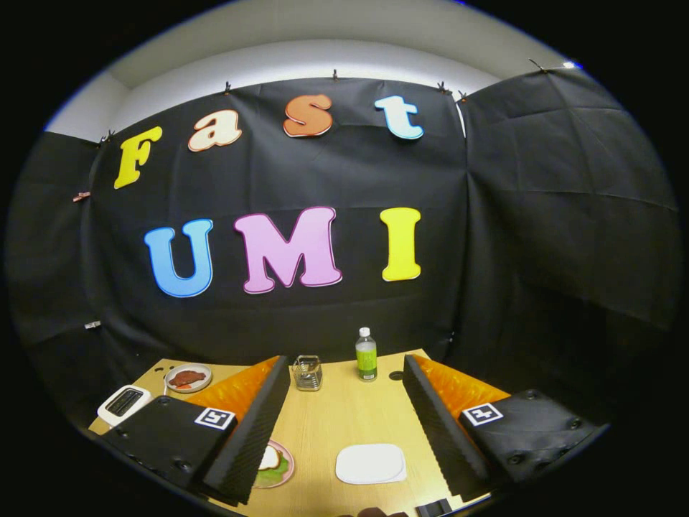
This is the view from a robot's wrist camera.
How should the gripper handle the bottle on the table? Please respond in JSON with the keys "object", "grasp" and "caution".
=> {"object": "bottle", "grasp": "close the fingers around the sides of the body and keep it upright", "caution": "use moderate force to avoid crushing or tipping it"}
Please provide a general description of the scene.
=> A two-fingered gripper is positioned over a light wooden table that holds a bottle, plates of food and several other items. Behind the table hangs a black cloth decorated with large colourful letters. The view is circular and strongly curved, as through a fisheye lens.
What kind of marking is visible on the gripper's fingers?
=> Each finger bears a square black-and-white fiducial-style marker.
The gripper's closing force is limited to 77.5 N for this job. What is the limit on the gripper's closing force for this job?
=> 77.5 N
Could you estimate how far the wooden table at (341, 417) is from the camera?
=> 19.2 in
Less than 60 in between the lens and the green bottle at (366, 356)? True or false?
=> True
